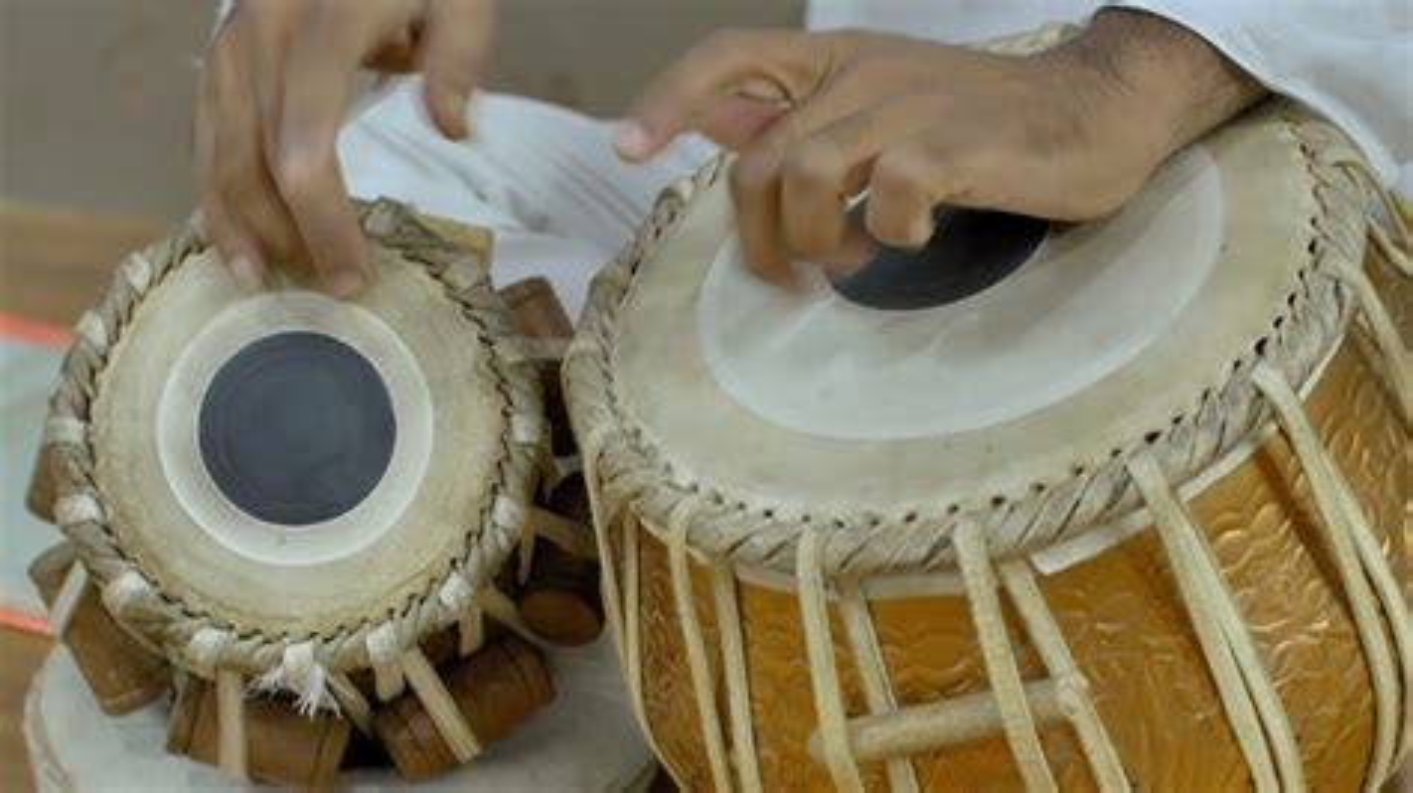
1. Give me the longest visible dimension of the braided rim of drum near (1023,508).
9.3 inches.
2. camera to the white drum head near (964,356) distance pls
38.8 inches.
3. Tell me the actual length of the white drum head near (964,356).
8.8 inches.
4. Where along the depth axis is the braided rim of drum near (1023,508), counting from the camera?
36.9 inches.
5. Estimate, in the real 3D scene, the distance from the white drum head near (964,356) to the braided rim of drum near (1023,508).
2.7 inches.
